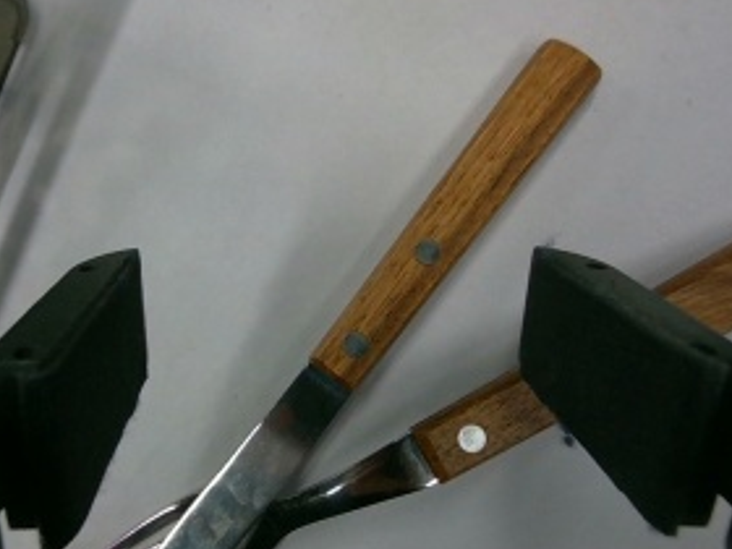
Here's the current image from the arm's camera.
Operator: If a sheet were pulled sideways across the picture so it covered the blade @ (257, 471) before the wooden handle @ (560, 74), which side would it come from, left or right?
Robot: left
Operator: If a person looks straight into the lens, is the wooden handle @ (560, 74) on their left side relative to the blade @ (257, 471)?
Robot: yes
